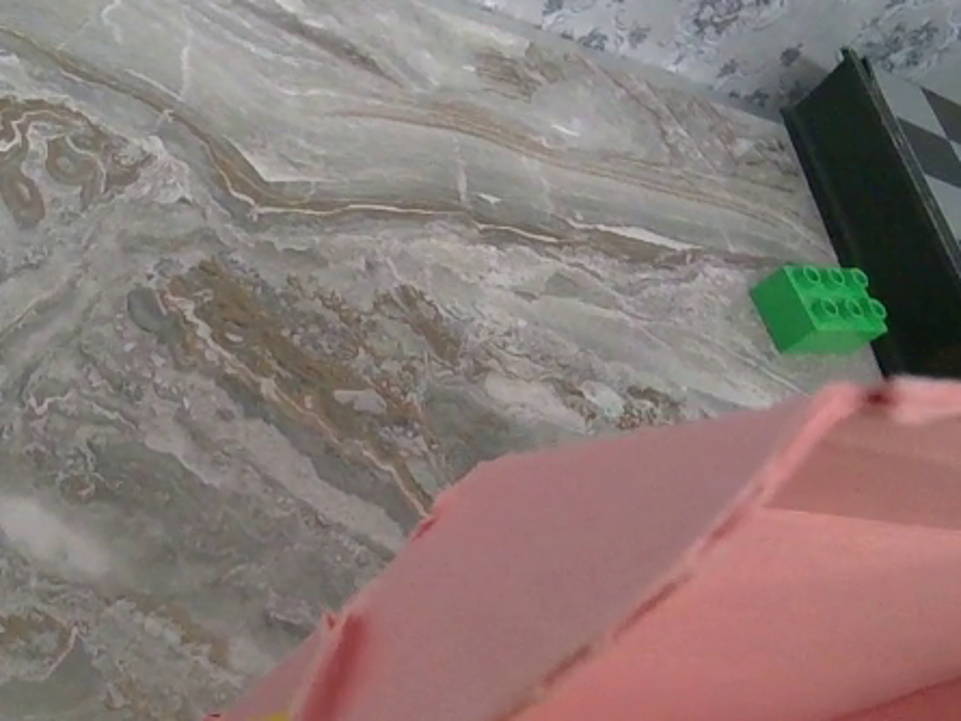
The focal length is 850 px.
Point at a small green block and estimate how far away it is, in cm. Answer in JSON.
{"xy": [817, 309], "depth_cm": 33.8}
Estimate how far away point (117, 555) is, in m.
0.202
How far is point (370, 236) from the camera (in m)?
0.286
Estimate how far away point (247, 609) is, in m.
0.209
